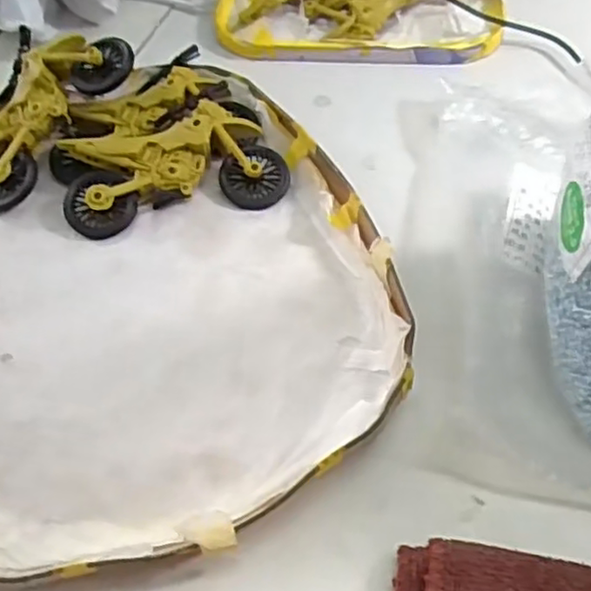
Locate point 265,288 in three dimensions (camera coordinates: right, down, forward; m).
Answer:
(-0.014, -0.003, 0.326)

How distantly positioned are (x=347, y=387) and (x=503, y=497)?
76 millimetres

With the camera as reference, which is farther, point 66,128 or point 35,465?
point 66,128

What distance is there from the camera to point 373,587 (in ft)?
0.80

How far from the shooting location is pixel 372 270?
0.32m

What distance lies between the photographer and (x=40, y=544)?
10.01 inches

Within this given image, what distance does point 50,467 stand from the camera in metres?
0.27

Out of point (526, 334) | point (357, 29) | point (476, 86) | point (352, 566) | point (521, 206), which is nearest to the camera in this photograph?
point (352, 566)

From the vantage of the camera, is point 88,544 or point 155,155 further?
point 155,155

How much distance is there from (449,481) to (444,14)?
0.34 m

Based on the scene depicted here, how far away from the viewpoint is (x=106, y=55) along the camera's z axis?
0.38m

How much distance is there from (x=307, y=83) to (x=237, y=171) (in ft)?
0.35

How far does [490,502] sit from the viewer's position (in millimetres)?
263

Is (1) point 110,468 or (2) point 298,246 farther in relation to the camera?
(2) point 298,246

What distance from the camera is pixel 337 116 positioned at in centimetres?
42.3

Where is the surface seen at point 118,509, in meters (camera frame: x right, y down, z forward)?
(-0.068, 0.083, 0.258)

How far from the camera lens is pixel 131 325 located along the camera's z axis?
0.31m

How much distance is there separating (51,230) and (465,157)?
0.762 ft

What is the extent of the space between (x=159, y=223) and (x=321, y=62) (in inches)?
6.81

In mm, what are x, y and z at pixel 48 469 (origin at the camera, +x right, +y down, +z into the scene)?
(-99, 70, 268)

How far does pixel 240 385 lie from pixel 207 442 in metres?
0.03

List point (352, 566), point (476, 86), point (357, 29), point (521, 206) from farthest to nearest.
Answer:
point (357, 29), point (476, 86), point (521, 206), point (352, 566)

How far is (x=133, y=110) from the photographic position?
1.290 feet
